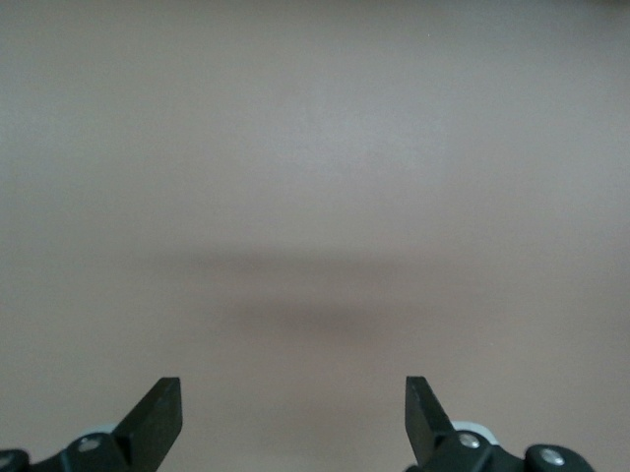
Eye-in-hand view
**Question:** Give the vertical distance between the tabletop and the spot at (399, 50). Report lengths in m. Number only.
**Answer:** 0.000

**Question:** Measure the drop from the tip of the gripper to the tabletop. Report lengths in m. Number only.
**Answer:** 0.387

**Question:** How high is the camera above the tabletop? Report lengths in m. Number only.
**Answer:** 0.542

